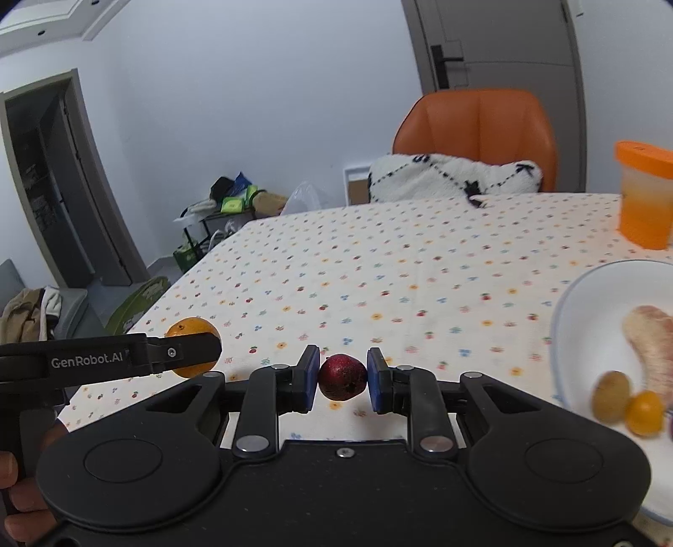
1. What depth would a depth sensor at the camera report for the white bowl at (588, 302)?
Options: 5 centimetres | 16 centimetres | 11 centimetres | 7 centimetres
16 centimetres
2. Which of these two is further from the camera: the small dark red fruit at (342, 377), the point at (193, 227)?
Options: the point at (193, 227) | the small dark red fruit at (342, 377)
the point at (193, 227)
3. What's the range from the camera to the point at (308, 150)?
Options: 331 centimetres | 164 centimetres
164 centimetres
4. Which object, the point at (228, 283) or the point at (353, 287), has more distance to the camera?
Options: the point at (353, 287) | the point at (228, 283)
the point at (228, 283)
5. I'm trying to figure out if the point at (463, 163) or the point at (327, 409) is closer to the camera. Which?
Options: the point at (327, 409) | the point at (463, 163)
the point at (327, 409)
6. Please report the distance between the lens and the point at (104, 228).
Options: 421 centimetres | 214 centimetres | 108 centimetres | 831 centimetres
214 centimetres
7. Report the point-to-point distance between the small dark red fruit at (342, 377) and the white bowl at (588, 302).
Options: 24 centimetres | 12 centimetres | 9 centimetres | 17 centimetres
17 centimetres
